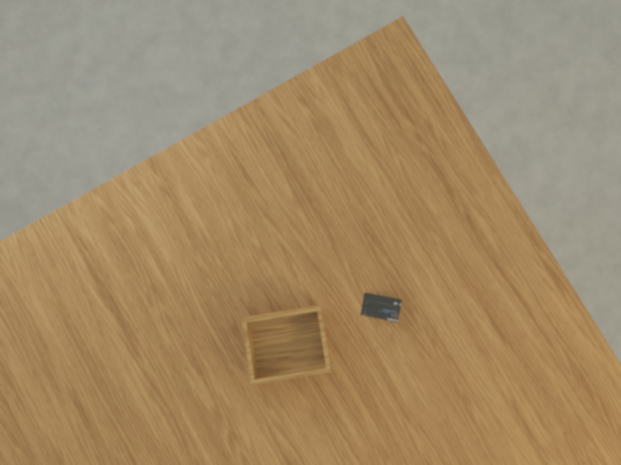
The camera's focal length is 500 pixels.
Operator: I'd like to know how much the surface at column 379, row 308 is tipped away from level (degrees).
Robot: 13
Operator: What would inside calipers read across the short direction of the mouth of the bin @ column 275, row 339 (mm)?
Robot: 95
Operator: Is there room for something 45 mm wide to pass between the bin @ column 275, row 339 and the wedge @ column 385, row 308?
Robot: Yep
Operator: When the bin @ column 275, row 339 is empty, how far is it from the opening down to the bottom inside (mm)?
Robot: 45
